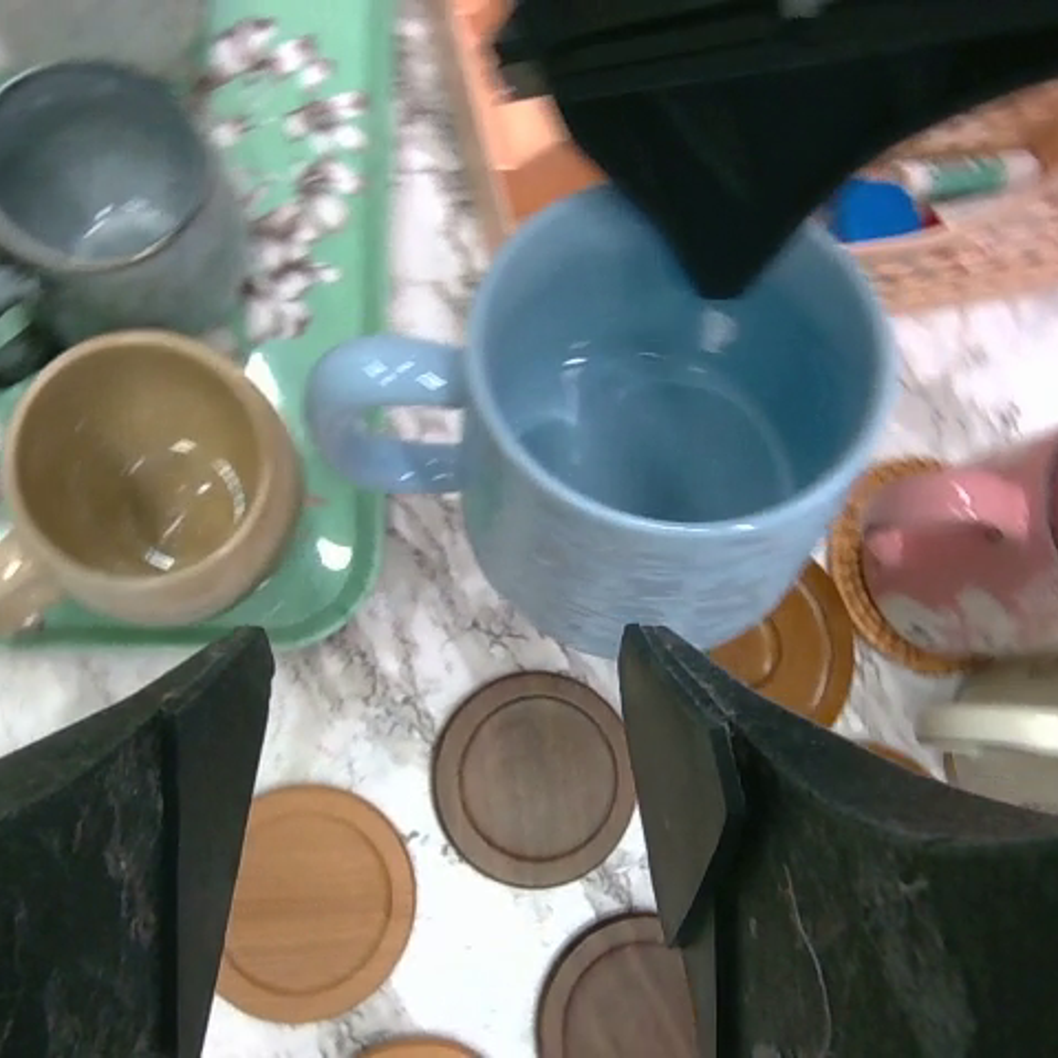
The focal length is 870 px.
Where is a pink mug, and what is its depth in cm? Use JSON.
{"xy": [1037, 549], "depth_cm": 30.4}
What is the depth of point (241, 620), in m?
0.361
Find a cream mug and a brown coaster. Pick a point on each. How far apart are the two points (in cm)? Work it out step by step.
Cream mug: at (150, 463), depth ~ 35.4 cm
Brown coaster: at (532, 772), depth ~ 36.9 cm
Offset across the image ~ 20.3 cm
Depth offset = 36.9 - 35.4 = 1.5 cm
Straight-line distance = sqrt(offset across the image**2 + depth offset**2) = sqrt(20.3**2 + 1.5**2) = 20.4 cm
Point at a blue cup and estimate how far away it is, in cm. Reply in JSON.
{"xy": [653, 463], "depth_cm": 24.0}
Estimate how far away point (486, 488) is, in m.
0.199
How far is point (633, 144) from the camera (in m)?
0.171
